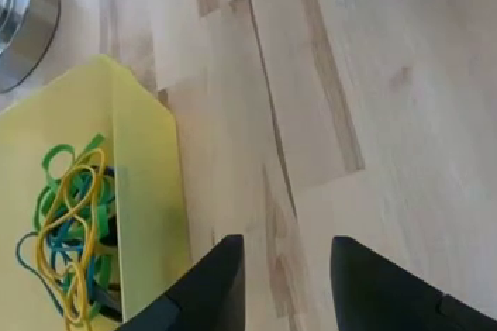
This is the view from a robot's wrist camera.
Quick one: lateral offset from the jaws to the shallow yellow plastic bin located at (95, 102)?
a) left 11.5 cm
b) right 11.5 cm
a)
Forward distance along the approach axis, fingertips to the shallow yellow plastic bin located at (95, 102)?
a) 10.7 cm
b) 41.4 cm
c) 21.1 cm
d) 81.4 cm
c)
